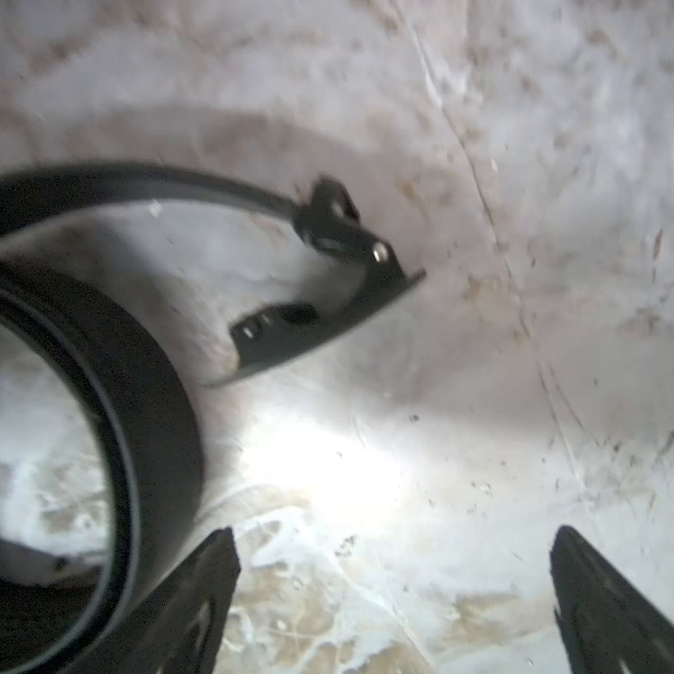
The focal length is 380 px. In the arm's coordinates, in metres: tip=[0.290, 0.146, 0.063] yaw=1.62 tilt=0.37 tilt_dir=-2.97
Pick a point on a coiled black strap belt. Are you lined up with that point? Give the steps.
Coiled black strap belt: at (156, 397)
Going straight down, the gripper lands at: (402, 463)
Offset right in the image ~ -0.082 m
Offset up in the image ~ 0.027 m
Image right, in the arm's axes = (cos(yaw), sin(yaw)) = (cos(1.62), sin(1.62)) = (-0.049, 0.999)
Image up, in the arm's axes = (-sin(yaw), cos(yaw)) = (-0.999, -0.049)
Move = offset right * image right + offset up * image up = -0.082 * (-0.049, 0.999) + 0.027 * (-0.999, -0.049) = (-0.023, -0.083) m
New position = tip + move = (0.290, 0.146) + (-0.023, -0.083) = (0.267, 0.063) m
Length of the move = sqrt((-0.023)**2 + (-0.083)**2) = 0.086 m
Lined up (within 0.02 m)? 0.086 >= 0.02, so no
